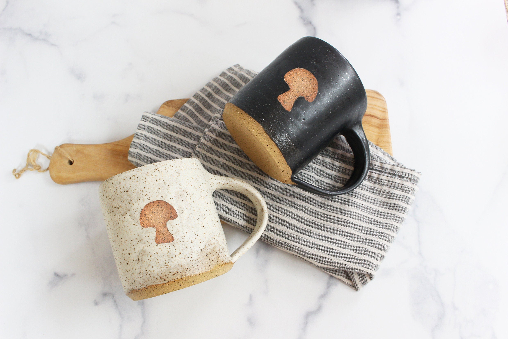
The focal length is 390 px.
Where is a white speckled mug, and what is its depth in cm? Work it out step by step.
Location: (170, 225)
Endpoints: (109, 240), (265, 204)
Apparent span = √((265 − 109)² + (240 − 204)²) = 160 px
True span ≈ 10.6 cm
Distance = focal length × true span ÷ apparent span = 390 × 10.6 ÷ 160 = 25.8 cm
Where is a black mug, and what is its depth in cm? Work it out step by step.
Location: (302, 113)
Endpoints: (257, 164), (346, 59)
Apparent span = √((346 − 257)² + (164 − 59)²) = 138 px
True span ≈ 9.5 cm
Distance = focal length × true span ÷ apparent span = 390 × 9.5 ÷ 138 = 26.8 cm
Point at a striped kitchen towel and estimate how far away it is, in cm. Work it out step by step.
Location: (291, 207)
Endpoints: (145, 113), (392, 239)
Apparent span = √((392 − 145)² + (239 − 113)²) = 277 px
True span ≈ 23.1 cm
Distance = focal length × true span ÷ apparent span = 390 × 23.1 ÷ 277 = 32.5 cm
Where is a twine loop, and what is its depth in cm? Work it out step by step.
Location: (34, 161)
Endpoints: (12, 171), (66, 152)
Apparent span = √((66 − 12)² + (171 − 152)²) = 57 px
True span ≈ 5.2 cm
Distance = focal length × true span ÷ apparent span = 390 × 5.2 ÷ 57 = 35.6 cm
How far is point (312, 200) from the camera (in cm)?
32.6
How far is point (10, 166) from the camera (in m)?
0.359
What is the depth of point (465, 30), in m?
0.393
